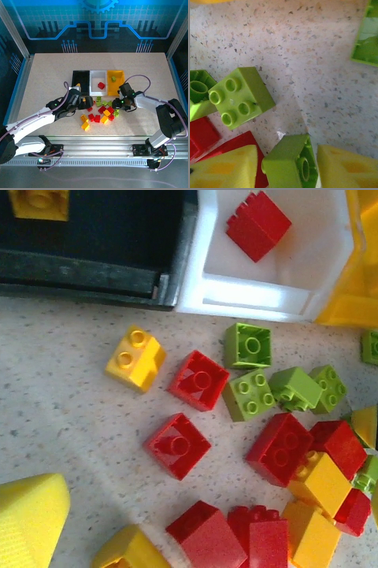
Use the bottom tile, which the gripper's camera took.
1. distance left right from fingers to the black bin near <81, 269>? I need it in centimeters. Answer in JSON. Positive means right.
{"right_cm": -8.0}
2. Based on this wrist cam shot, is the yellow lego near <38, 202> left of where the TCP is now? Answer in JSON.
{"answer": true}
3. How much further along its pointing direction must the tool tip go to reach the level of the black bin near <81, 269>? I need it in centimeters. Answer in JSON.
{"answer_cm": 11.4}
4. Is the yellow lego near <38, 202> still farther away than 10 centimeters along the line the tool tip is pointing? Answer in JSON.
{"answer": true}
